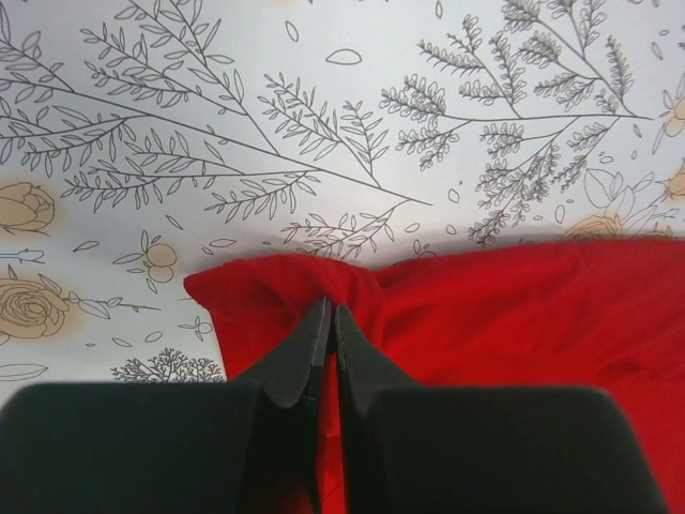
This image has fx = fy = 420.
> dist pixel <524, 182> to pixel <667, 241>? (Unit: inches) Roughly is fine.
roughly 4 in
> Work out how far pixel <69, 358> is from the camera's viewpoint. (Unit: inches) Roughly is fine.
Around 6 in.
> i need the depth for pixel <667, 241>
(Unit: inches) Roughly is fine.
About 8 in.
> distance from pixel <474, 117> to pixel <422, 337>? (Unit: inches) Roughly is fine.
approx 4 in
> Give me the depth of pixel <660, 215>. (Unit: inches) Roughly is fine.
It's about 8 in away.
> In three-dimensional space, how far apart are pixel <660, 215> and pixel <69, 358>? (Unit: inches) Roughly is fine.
Straight line: 11 in.
